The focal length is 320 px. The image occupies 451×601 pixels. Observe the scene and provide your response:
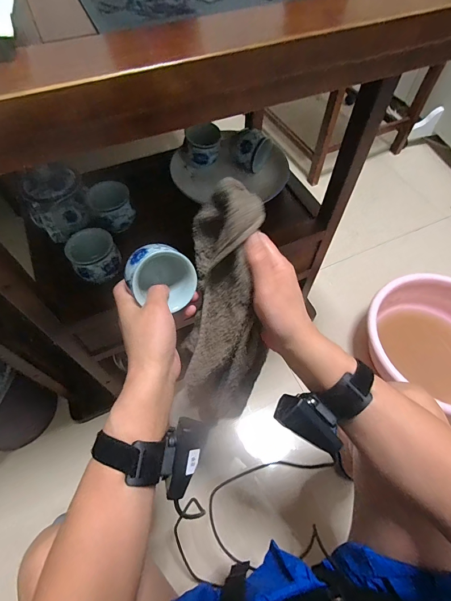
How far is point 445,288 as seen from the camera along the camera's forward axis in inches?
33.29

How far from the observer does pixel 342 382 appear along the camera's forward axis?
30.8cm

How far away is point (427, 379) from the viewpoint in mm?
1008

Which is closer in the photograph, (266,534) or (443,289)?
(266,534)

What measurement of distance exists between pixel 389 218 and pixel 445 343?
1.612 ft

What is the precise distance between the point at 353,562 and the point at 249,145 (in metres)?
0.63

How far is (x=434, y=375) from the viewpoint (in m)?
0.99

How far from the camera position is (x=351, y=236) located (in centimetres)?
125.7

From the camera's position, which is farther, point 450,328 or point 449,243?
point 449,243

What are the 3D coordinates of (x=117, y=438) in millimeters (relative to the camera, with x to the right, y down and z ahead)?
(-91, 117, 274)

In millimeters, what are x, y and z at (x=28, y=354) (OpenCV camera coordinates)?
(-362, 100, 596)

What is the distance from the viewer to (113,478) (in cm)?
27.2

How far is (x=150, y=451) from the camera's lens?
0.932 feet

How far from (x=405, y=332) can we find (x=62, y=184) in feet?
3.23

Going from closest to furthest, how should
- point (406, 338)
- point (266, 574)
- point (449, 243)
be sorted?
point (266, 574) < point (406, 338) < point (449, 243)

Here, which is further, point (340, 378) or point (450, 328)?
point (450, 328)

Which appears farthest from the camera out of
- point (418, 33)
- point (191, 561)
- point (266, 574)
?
point (191, 561)

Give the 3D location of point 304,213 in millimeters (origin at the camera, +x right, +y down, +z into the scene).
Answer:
(146, -161, 600)

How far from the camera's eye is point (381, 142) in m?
1.26

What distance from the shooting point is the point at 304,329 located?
1.028ft

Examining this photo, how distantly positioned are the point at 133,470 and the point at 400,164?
54.60 inches

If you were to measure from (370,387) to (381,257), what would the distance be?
3.520 ft

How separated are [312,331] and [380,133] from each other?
1331 millimetres
